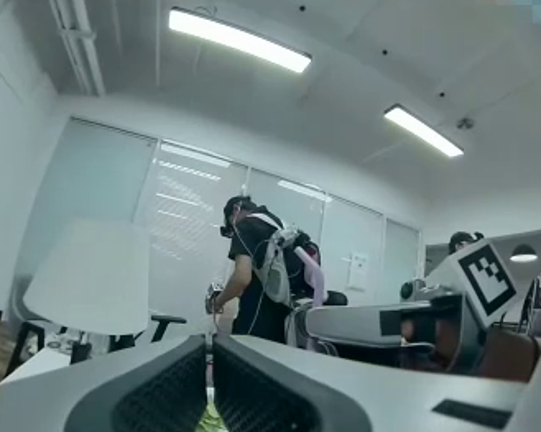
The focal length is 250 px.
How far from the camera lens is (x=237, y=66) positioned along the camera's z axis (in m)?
2.872

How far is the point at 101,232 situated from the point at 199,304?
2.373 metres

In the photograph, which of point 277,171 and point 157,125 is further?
point 277,171

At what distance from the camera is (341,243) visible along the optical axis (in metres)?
3.336

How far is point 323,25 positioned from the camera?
2.414 meters

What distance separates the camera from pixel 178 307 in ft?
7.702

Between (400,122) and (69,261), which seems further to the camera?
(400,122)

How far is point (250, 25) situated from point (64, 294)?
9.666 ft

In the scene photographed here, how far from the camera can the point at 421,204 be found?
422.2 cm

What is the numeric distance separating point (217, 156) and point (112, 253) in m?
2.619

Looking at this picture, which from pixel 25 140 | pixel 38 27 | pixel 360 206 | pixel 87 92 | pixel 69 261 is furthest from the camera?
pixel 360 206

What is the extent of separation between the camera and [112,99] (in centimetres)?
235.5

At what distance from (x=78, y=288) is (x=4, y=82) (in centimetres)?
240.7

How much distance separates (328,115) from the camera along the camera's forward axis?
3593mm

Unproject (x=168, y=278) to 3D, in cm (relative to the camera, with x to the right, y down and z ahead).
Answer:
(-102.4, 65.6, 235.2)

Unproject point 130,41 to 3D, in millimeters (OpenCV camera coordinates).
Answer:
(-1625, -2245, 2398)

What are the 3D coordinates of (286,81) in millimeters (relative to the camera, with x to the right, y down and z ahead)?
(275, -1748, 3080)

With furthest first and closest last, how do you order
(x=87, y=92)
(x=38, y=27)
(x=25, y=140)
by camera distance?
(x=87, y=92) → (x=25, y=140) → (x=38, y=27)

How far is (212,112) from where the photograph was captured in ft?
9.379

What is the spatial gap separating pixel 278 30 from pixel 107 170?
238.1 centimetres

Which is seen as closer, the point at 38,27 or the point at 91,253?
the point at 91,253

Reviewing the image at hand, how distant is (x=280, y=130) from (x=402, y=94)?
1642 mm

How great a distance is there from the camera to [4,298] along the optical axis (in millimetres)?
1526
